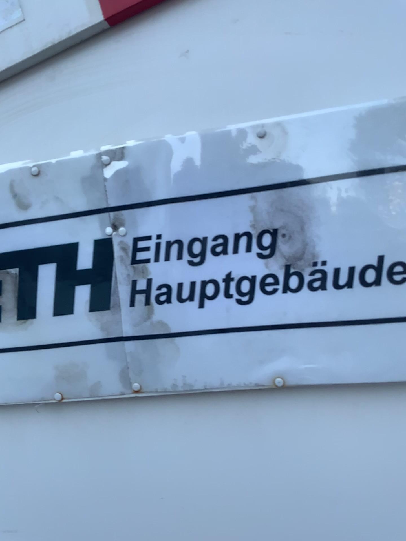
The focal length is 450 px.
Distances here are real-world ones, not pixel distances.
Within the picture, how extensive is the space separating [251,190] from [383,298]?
0.19 metres

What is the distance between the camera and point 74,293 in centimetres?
56

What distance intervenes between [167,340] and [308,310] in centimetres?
17

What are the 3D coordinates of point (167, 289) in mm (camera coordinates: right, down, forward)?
(-42, 30, 536)

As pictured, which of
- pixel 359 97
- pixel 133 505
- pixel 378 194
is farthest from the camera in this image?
pixel 133 505

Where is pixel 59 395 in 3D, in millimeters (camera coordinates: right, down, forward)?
(-186, 170, 585)

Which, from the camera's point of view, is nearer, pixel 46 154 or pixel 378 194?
pixel 378 194

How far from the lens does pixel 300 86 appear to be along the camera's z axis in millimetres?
543

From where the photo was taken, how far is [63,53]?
604mm

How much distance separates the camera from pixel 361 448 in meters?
0.53

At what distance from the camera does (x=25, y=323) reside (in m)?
0.58

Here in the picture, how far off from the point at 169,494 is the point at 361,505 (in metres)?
0.23

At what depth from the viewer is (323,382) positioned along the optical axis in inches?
20.1

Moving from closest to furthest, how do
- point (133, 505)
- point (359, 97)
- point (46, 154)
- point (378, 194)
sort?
point (378, 194) < point (359, 97) < point (133, 505) < point (46, 154)

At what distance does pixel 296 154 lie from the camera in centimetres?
50

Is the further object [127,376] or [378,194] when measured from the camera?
[127,376]

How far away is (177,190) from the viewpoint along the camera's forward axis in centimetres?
53

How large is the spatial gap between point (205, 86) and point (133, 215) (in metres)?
0.19

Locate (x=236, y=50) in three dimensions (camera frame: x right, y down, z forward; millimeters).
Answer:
(44, -269, 565)

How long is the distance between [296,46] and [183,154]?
20 centimetres

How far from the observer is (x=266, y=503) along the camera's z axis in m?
0.54

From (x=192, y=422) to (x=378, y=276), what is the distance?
11.4 inches

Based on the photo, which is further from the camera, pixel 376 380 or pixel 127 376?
pixel 127 376
